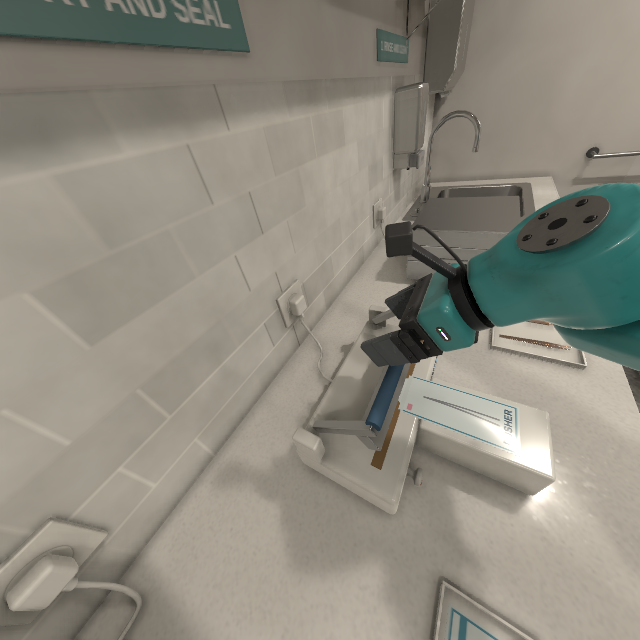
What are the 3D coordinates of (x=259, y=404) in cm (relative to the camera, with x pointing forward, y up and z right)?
(51.9, -18.3, -13.1)

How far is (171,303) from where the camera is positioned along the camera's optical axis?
0.32 metres

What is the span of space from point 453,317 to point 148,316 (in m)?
0.35

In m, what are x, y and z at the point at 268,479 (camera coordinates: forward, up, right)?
(0.406, -0.270, -0.087)

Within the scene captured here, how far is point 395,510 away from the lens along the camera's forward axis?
323 millimetres

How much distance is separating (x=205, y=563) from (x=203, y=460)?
138 millimetres

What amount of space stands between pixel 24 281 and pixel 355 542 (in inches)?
18.62

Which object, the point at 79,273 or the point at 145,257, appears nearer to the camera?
the point at 79,273

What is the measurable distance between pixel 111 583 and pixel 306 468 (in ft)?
0.90

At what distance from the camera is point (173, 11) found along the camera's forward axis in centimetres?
25.7

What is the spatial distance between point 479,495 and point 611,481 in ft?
0.58

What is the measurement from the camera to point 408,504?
350 mm

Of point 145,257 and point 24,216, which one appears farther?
point 145,257

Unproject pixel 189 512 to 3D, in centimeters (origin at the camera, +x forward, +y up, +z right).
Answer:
(38.9, -31.2, -21.2)

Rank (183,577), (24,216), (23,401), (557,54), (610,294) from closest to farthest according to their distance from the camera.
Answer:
(610,294) < (24,216) < (23,401) < (183,577) < (557,54)

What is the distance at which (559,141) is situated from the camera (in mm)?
1178

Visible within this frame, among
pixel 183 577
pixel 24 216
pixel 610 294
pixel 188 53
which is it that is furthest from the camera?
pixel 183 577

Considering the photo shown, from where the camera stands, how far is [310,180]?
20.59 inches

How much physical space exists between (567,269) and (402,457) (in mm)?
290

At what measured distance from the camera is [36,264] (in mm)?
214

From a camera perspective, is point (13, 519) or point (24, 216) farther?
point (13, 519)

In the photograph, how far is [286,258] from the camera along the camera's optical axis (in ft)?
1.67

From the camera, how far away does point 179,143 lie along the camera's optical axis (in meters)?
0.29
